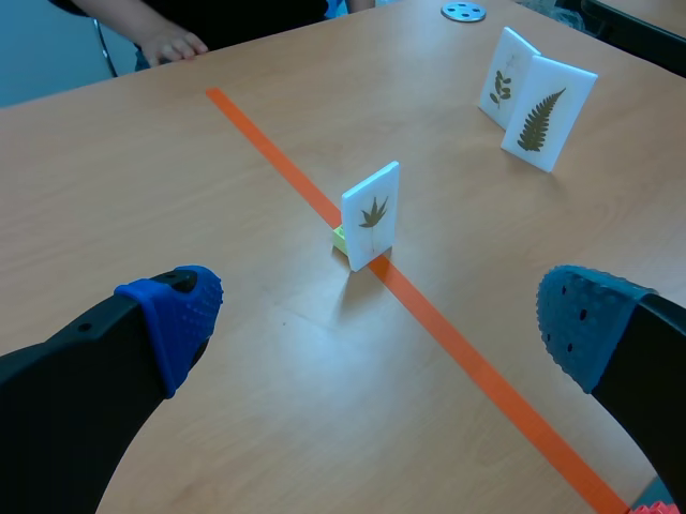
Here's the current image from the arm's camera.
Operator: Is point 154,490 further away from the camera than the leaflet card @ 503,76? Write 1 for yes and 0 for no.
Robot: 0
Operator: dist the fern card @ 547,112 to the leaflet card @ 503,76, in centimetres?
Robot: I get 8.8cm.
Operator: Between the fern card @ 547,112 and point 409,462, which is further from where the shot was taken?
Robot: The fern card @ 547,112 is the more distant one.
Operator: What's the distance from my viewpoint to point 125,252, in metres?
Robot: About 0.375m.
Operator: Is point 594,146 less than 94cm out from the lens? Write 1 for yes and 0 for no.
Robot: 1
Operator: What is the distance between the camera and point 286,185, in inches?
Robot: The depth is 17.1in.
